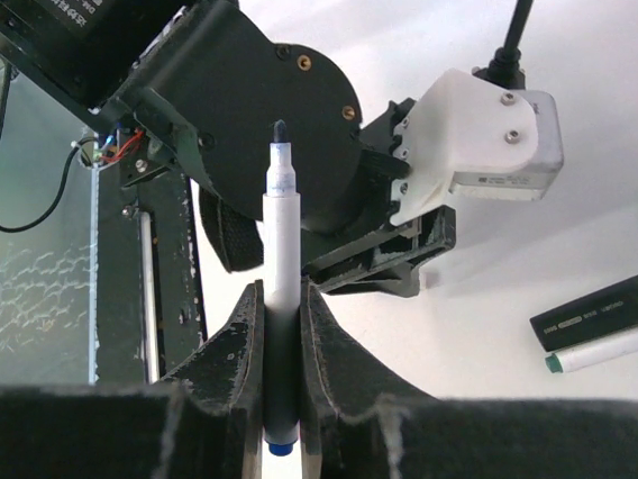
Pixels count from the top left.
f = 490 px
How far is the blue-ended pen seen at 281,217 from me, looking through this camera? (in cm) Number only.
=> 11.5
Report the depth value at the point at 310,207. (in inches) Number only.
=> 6.5
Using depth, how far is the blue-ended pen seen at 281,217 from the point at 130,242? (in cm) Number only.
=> 43.1
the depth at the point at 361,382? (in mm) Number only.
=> 79
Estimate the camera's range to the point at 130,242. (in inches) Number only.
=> 19.7
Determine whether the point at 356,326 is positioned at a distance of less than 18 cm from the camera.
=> no
